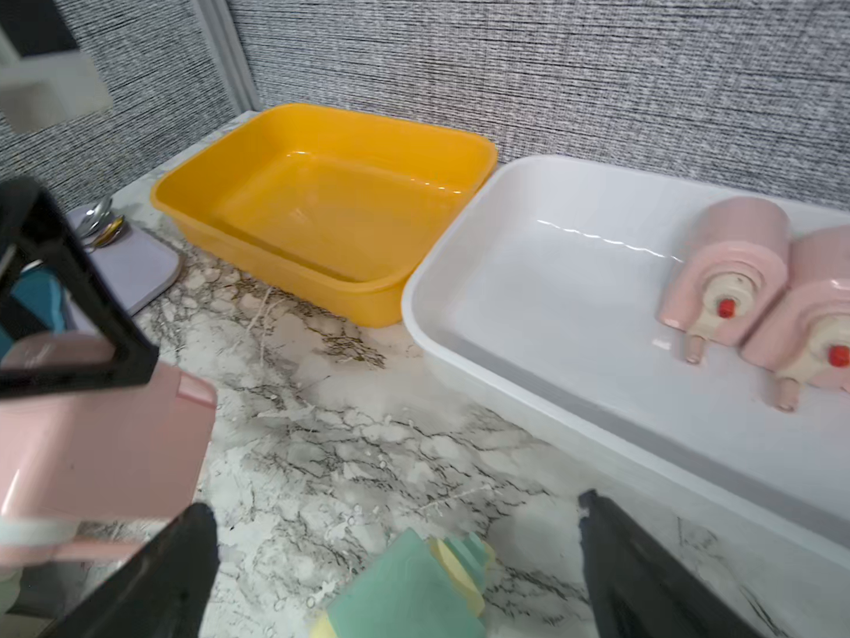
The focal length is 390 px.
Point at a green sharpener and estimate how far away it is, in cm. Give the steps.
Location: (403, 613)
Endpoints: (334, 597), (482, 597)
Size in the image = 482 − 334 = 148 px
True size ≈ 6.6 cm
Distance from the camera = focal length × true size ÷ size in the image = 390 × 6.6 ÷ 148 = 17.4 cm
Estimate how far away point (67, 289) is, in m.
0.13
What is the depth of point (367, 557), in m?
0.25
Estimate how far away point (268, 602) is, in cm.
24.5
